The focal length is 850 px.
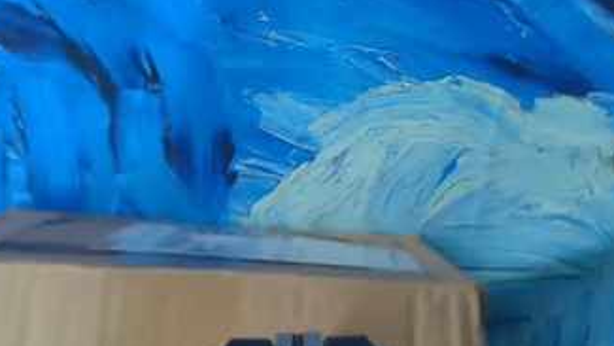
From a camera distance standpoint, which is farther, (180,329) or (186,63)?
(186,63)

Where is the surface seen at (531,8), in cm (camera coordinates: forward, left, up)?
(42.9, -11.4, 8.4)

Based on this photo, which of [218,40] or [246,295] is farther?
[218,40]

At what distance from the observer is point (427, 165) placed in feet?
1.42

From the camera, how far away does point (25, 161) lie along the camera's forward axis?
16.98 inches

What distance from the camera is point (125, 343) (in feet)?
0.94

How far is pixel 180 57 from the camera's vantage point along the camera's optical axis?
1.406 feet

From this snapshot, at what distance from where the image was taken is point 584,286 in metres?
0.43

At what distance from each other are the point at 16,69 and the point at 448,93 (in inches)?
8.61

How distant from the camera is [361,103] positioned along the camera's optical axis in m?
0.43

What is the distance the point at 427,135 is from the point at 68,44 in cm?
18.7

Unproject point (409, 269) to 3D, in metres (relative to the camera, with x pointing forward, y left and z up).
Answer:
(0.328, -0.039, -0.037)

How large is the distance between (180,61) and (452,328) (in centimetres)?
21.0

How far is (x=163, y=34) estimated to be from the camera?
1.405 ft

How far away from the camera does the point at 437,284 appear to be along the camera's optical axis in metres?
0.29

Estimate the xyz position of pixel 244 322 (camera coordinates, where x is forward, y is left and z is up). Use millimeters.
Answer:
(288, 21, -49)

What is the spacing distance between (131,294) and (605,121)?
262 mm

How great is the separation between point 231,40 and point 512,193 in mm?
162

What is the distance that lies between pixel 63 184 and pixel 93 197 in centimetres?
1.6

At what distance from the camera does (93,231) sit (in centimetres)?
37.1
